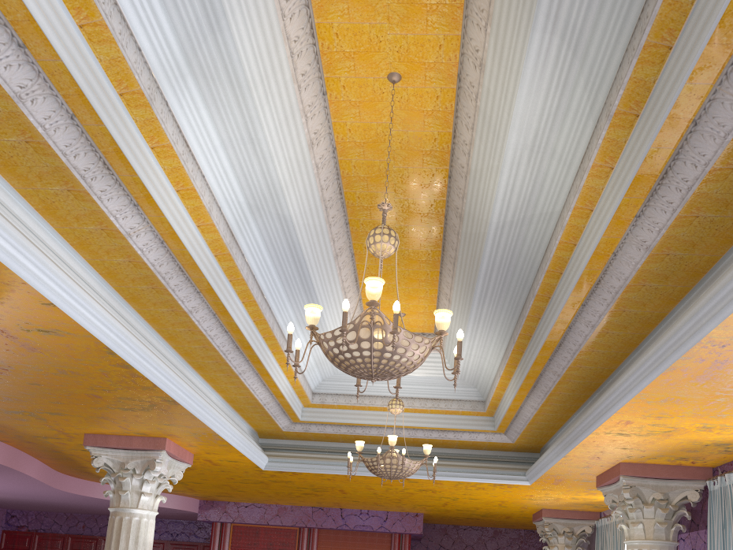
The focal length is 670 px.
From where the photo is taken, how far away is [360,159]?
580 centimetres

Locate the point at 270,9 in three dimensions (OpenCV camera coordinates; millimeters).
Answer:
(-522, -1390, 4231)

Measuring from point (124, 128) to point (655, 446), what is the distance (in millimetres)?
5669

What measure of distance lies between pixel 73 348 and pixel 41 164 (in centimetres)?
164

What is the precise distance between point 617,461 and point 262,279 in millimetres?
4536

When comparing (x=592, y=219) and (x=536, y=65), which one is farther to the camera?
(x=592, y=219)

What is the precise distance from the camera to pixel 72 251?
196 inches

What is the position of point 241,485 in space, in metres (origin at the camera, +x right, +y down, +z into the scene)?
(-2.27, 3.70, 11.67)

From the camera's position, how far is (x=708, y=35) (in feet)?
10.1

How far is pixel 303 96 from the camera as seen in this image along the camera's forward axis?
4943 millimetres

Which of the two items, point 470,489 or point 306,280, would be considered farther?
point 470,489

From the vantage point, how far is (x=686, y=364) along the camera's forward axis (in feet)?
15.0

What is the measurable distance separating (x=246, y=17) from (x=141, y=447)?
5615mm

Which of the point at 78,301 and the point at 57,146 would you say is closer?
the point at 57,146

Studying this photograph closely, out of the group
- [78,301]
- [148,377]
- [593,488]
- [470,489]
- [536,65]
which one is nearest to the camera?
[536,65]

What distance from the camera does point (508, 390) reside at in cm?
806

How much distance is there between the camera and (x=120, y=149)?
4.05 m

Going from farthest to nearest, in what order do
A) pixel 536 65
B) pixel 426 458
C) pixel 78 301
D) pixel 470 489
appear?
pixel 470 489, pixel 426 458, pixel 78 301, pixel 536 65

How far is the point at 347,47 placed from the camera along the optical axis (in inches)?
189

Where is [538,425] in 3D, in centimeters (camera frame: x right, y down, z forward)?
(221, 187, 848)

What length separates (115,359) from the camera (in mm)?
5340

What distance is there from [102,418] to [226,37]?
4780 millimetres

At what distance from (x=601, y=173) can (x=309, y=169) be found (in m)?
2.21
